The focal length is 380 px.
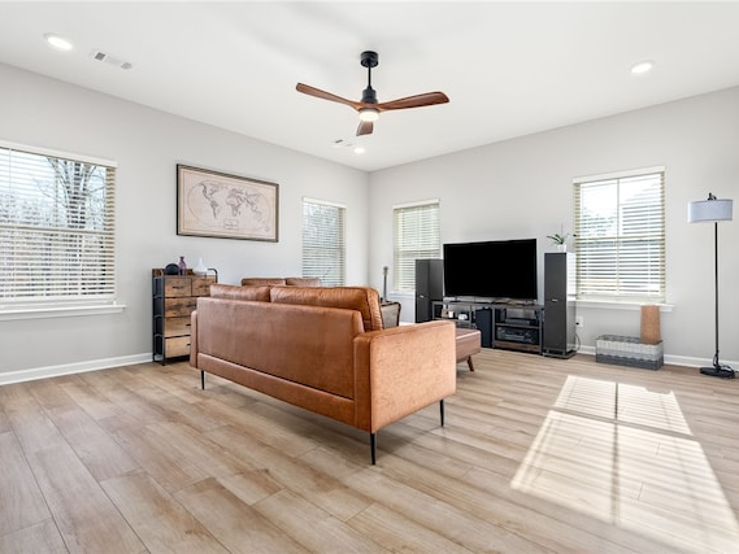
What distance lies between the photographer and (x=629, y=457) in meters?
2.05

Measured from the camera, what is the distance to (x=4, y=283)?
3.55m

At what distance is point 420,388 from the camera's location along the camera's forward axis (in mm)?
2255

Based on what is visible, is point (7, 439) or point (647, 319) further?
point (647, 319)

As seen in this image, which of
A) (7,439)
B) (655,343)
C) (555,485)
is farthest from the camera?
(655,343)

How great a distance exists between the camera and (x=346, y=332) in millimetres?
2067

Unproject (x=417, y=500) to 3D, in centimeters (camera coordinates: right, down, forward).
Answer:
(21, 98, 167)

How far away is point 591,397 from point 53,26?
5111 millimetres

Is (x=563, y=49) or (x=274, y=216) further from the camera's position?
(x=274, y=216)

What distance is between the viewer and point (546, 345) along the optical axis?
4519 mm

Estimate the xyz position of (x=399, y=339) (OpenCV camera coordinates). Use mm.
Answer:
(168, 342, 2088)

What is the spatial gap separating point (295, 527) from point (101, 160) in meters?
4.21

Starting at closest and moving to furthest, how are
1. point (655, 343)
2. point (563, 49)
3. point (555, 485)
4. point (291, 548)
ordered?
point (291, 548) < point (555, 485) < point (563, 49) < point (655, 343)

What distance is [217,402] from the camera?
9.89 feet

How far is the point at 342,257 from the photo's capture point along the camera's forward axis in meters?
6.72

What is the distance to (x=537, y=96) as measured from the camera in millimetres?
3997

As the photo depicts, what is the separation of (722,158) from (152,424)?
5632mm

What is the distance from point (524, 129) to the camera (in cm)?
493

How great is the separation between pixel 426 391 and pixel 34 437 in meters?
2.41

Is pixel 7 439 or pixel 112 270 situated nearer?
pixel 7 439

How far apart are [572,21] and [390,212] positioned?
14.0 feet

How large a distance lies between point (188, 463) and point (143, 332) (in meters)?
2.86

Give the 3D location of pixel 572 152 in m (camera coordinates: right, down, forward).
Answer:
(2.58, -1.58, 4.75)
